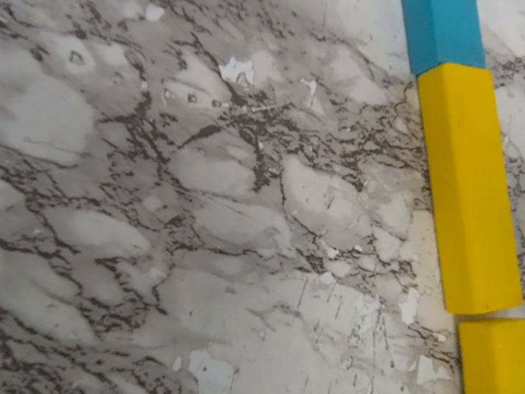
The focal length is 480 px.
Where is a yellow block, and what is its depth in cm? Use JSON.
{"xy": [477, 247], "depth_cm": 17.9}
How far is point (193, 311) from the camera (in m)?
0.138
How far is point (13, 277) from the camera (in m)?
0.116
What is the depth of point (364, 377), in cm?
16.4
